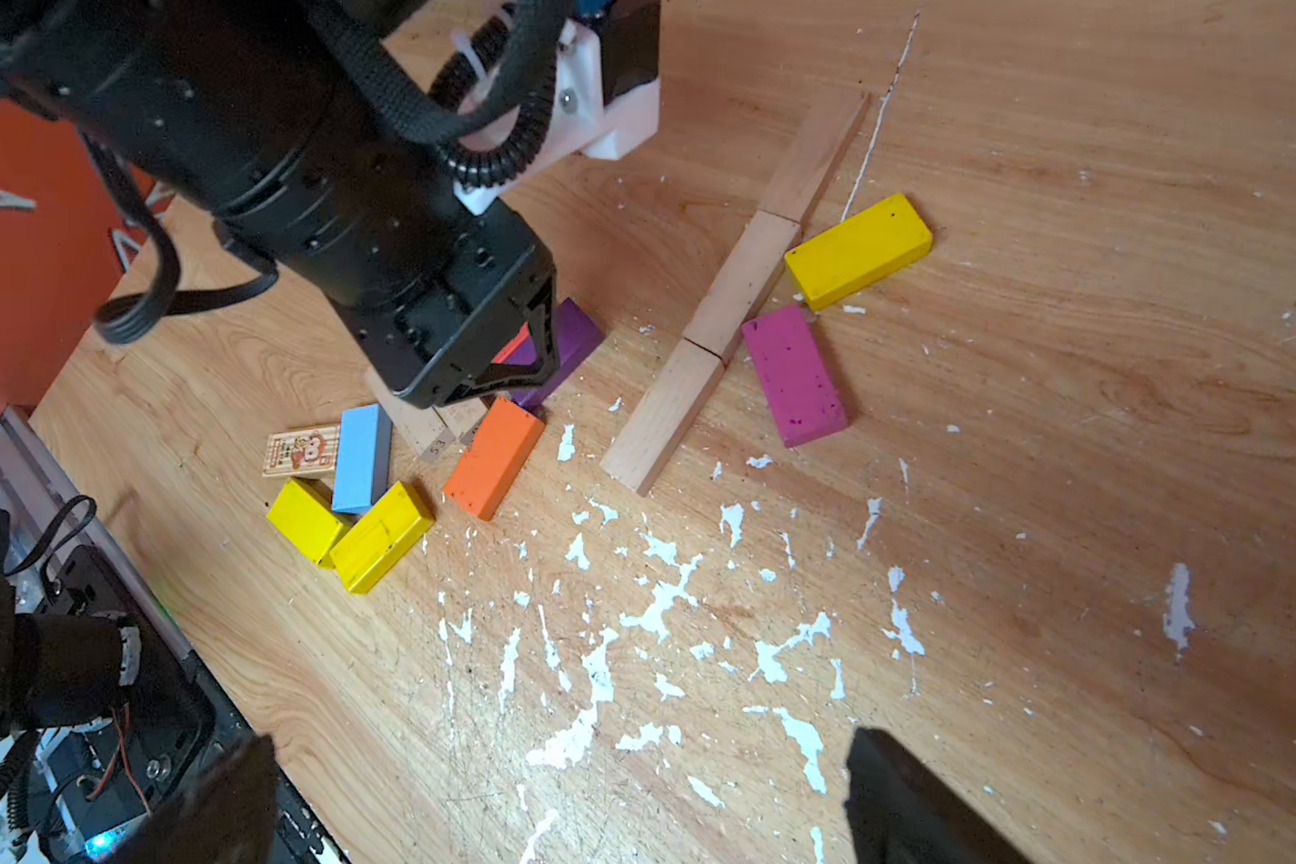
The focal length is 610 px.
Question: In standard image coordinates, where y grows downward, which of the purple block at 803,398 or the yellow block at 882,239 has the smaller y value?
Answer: the yellow block

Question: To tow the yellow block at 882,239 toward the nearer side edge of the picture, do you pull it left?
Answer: no

